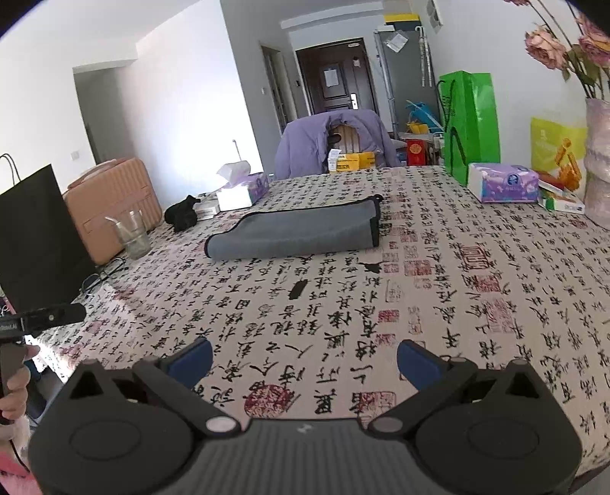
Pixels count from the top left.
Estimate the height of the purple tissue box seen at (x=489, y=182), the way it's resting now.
0.069 meters
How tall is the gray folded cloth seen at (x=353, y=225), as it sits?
0.038 meters
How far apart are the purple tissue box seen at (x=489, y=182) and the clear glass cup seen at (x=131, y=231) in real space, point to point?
0.797 meters
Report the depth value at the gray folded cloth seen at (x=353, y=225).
0.409 meters
